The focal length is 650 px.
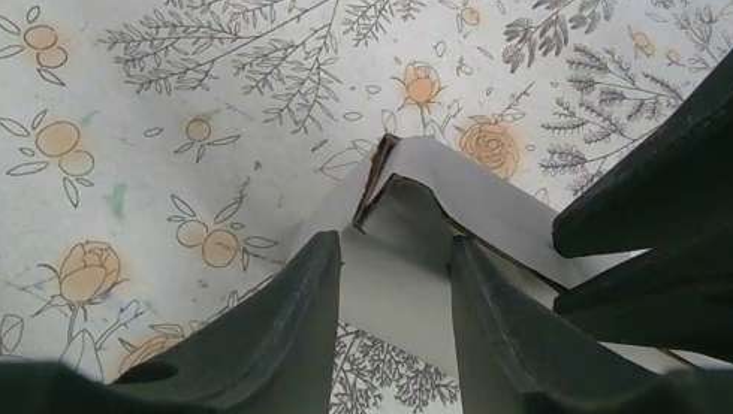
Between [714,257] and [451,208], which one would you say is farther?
[451,208]

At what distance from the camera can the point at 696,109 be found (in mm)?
119

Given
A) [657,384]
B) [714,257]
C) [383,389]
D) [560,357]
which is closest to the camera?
[657,384]

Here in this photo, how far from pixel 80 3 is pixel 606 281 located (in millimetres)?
196

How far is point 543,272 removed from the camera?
148 millimetres

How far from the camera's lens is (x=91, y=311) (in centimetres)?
19.6

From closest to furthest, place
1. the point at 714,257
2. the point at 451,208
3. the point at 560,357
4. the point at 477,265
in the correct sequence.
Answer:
the point at 560,357 < the point at 714,257 < the point at 477,265 < the point at 451,208

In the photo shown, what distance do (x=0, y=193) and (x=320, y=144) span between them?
10.2cm

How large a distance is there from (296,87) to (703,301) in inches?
6.66

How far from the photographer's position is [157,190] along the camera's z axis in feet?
0.70

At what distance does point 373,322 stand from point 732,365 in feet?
0.34

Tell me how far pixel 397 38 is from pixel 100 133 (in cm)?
12.1

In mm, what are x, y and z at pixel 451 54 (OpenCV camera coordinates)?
(36, -65, 271)

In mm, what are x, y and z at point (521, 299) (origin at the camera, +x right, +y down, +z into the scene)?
(25, 15, 105)

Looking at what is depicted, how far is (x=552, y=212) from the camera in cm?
16.0

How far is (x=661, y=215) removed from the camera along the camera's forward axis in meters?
0.14

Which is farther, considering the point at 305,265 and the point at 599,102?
the point at 599,102

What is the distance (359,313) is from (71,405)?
164mm

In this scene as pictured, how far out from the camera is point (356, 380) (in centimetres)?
21.6

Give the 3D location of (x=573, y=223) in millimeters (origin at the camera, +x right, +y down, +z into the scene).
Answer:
(48, 4, 147)

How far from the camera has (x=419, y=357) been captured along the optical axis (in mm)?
224

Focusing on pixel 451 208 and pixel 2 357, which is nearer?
pixel 451 208

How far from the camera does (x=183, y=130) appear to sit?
0.22 m
